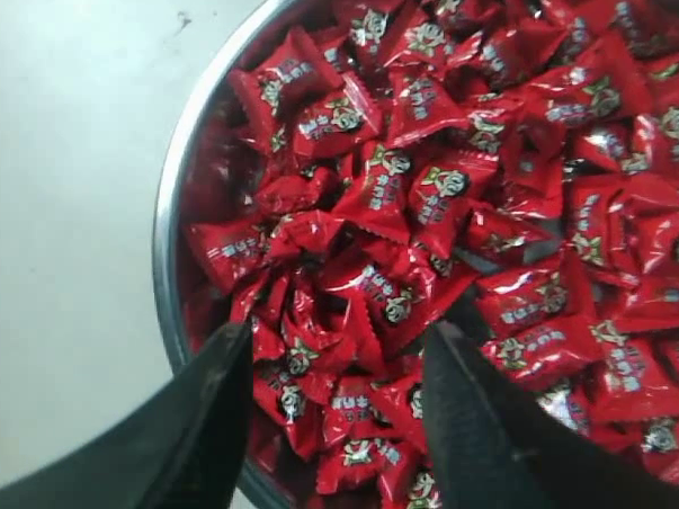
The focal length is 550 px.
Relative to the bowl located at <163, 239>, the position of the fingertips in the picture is lower.
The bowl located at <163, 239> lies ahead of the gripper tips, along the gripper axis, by 8.5 cm.
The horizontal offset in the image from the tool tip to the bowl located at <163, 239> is 6.3 cm left.
